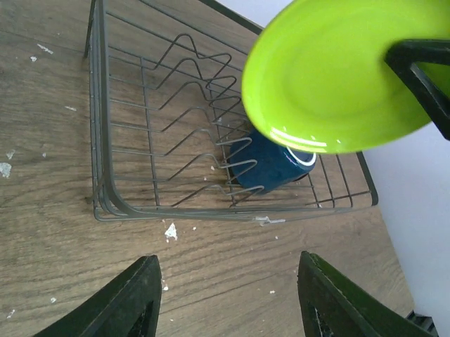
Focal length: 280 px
The arm's lateral step to align the jaws with the rack at <167, 114> is 3.2 inches to the left.
For the fingertips to be even with the dark blue mug at <280, 165>, the arm must advance 9.3 inches.
In the pointing direction, the distance still to close between the jaws and the rack at <167, 114> is 11.4 inches.
The left-right offset of the dark blue mug at <280, 165> with respect to the end effector is 2.5 inches to the right.
